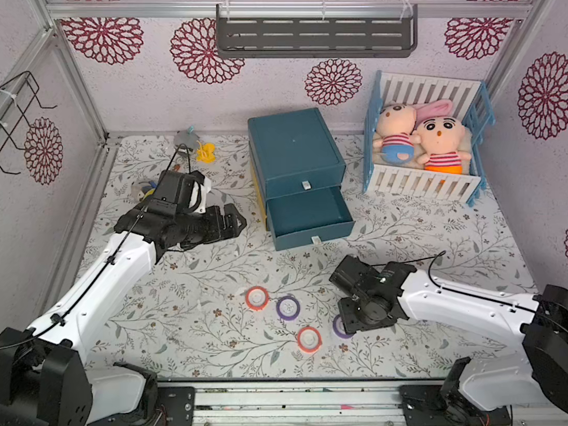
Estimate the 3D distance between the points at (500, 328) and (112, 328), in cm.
75.5
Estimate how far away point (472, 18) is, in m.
1.002
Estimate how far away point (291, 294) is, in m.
0.905
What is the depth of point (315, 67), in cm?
111.8
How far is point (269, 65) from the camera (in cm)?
110.0
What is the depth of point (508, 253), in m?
0.975
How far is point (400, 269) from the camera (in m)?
0.629
